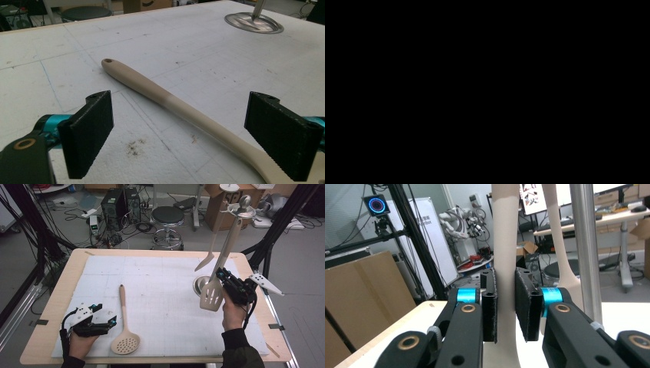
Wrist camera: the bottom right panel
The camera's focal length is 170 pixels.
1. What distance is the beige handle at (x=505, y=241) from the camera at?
0.10 m.
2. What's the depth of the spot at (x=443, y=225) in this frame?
2.84 m.
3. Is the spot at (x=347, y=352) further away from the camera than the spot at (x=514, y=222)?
Yes.
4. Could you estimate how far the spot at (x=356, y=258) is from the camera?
1.89 m.
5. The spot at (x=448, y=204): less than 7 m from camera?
Yes.
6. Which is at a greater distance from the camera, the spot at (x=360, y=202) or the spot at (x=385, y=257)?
The spot at (x=360, y=202).
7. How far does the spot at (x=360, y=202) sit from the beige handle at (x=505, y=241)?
3.25 m.
